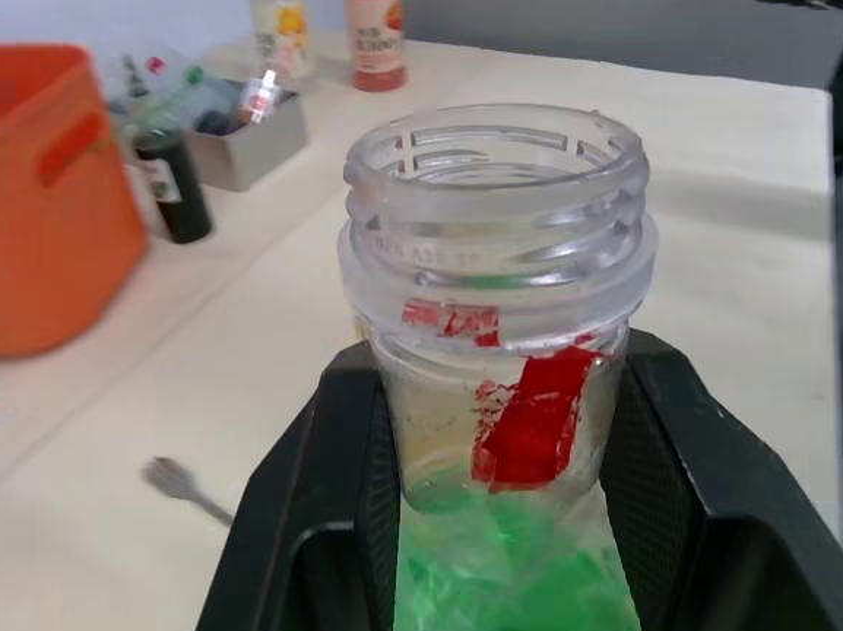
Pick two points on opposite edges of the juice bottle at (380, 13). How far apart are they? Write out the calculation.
Actual span ≈ 6.0 cm
Edge pixels: (348, 17), (401, 12)
Apparent span = √((401 - 348)² + (17 - 12)²) = 53 px
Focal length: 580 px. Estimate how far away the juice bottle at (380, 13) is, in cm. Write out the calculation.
Distance from the camera = focal length × actual span / apparent span = 580 × 6.0 / 53 = 65.7 cm
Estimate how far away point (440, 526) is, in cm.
8.2
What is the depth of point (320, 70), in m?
0.726
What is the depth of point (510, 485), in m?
0.074
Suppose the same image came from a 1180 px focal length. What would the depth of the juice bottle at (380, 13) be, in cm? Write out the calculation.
Distance from the camera = focal length × actual span / apparent span = 1180 × 6.0 / 53 = 133.6 cm
